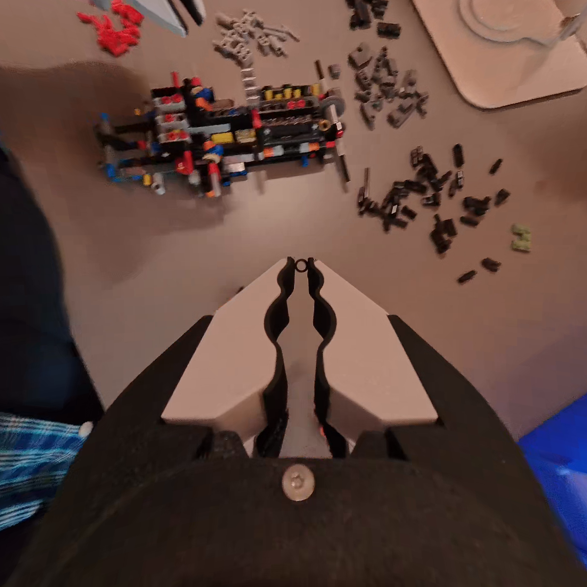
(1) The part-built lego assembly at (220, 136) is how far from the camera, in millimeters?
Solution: Somewhere near 243 mm.
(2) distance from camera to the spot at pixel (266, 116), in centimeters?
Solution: About 23.0 cm.
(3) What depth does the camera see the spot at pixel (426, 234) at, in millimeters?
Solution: I'd estimate 248 mm.
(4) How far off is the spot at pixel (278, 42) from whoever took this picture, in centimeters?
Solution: That's 27.3 cm.
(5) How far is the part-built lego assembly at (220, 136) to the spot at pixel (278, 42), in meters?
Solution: My estimate is 0.126 m.
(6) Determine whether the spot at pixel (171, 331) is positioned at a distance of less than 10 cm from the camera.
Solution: No.
